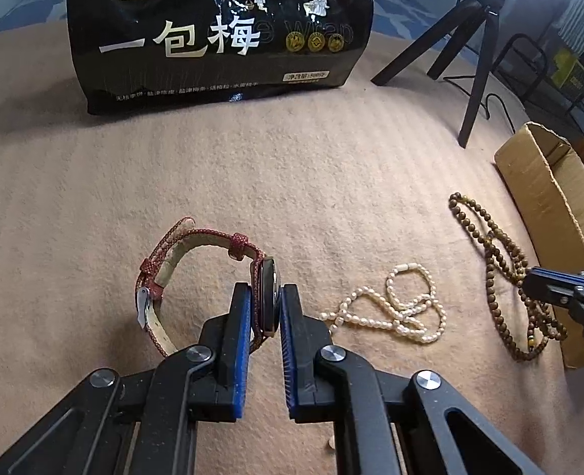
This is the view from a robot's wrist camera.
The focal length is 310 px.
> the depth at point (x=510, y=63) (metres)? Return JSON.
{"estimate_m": 1.647}
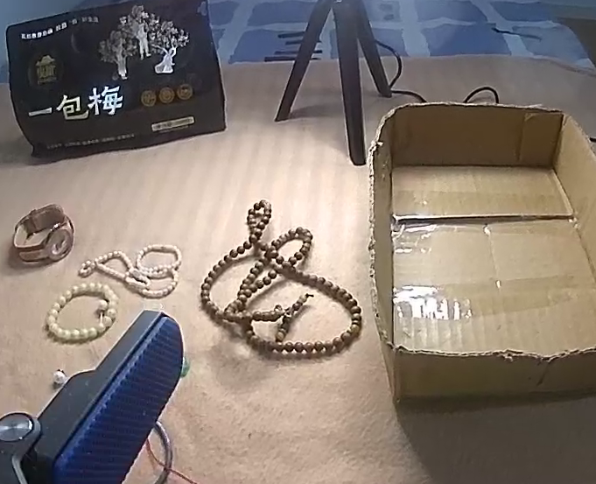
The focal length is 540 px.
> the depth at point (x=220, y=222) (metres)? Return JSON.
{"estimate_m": 0.463}
